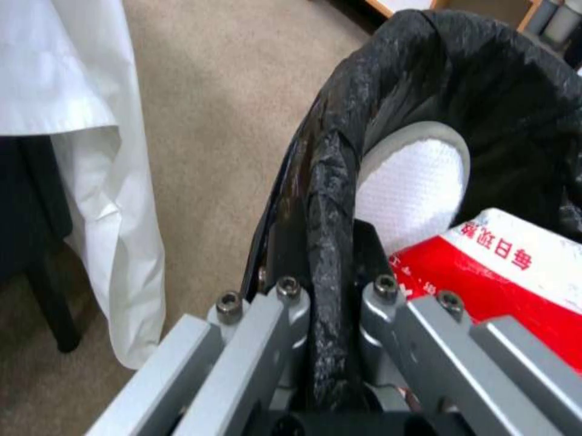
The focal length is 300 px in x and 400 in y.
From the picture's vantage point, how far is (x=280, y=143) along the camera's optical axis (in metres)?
0.803

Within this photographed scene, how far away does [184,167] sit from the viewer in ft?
2.165

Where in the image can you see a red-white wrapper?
(485,273)

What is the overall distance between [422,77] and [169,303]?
1.551 feet

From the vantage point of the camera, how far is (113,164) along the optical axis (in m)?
0.297

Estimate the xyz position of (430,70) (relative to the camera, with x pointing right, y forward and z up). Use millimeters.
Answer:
(68, 147, 53)

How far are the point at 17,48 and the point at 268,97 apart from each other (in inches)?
29.90

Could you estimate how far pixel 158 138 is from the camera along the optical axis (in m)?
0.680

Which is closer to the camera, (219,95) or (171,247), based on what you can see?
(171,247)

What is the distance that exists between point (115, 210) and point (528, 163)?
1.223ft

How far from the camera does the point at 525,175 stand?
0.660 feet

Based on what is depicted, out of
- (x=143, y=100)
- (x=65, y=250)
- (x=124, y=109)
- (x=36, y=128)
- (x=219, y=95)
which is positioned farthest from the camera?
(x=219, y=95)

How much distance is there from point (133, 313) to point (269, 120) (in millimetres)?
564

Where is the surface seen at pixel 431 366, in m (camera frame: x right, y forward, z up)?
(0.033, 0.071, -0.028)

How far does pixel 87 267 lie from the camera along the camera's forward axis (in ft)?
1.073

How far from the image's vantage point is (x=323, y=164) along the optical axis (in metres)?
0.104

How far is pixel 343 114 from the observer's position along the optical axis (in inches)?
4.41

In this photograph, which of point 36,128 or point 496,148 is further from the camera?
point 496,148
